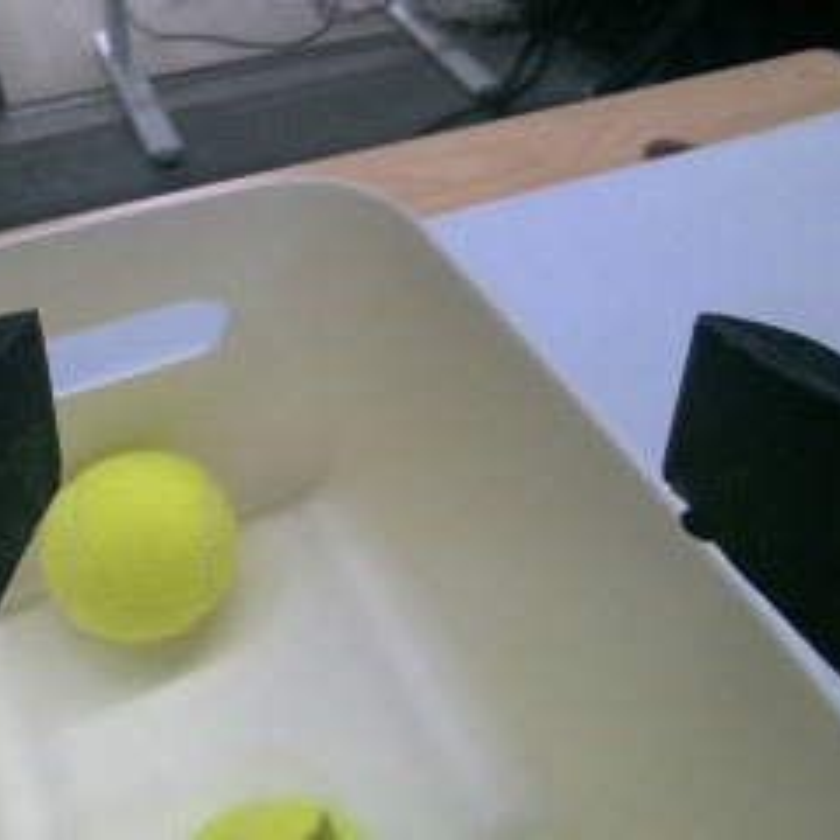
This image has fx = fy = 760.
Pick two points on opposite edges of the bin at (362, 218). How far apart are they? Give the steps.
Actual size ≈ 19.9 cm
Edges: (313, 183), (313, 792)
Size in the image = 792 - 183 = 609 px
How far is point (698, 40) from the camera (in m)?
1.433
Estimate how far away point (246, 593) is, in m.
0.296
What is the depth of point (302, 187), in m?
0.224
